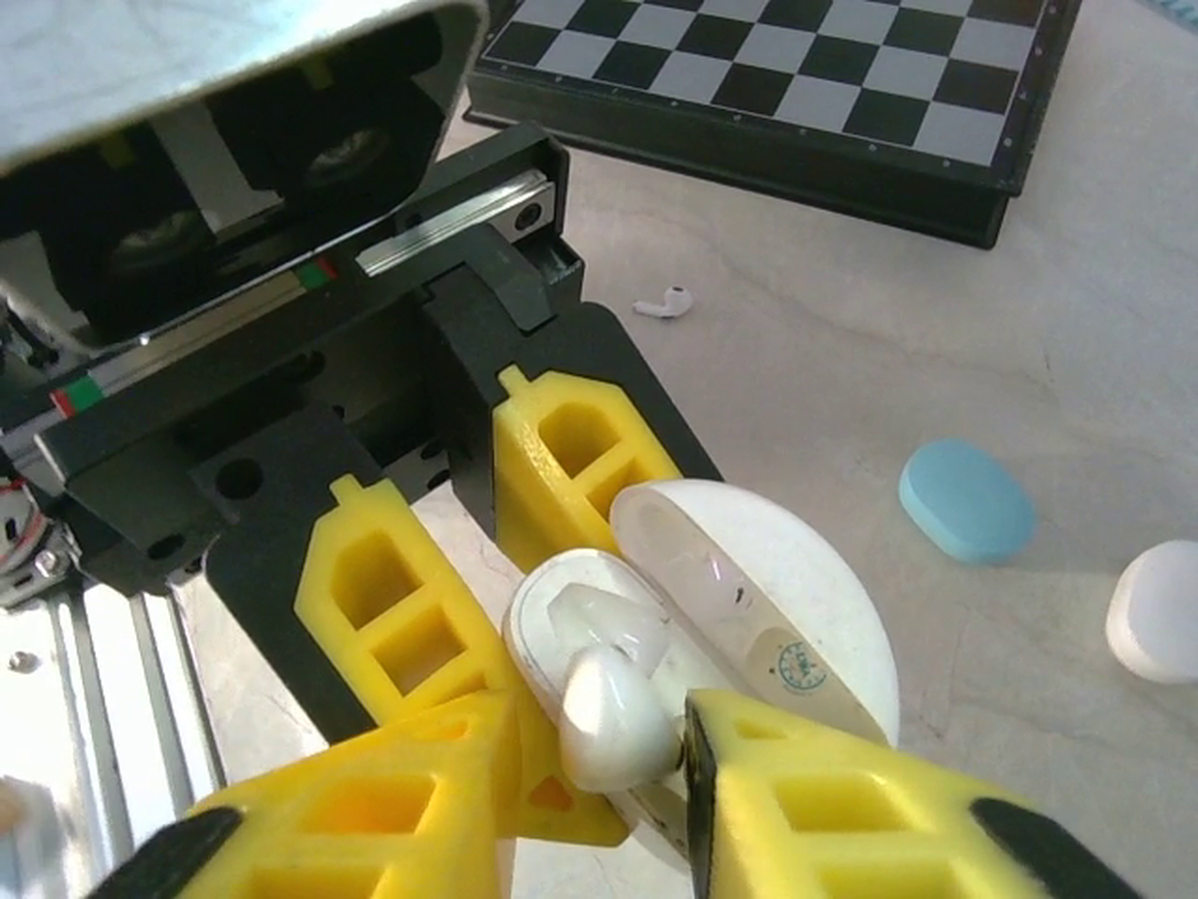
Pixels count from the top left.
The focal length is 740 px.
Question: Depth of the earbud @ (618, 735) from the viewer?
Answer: 8.5 centimetres.

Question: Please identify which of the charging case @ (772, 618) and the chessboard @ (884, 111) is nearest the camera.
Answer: The charging case.

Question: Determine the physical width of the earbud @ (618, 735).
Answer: 1.3 centimetres.

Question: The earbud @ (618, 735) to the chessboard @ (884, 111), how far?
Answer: 43.4 centimetres.

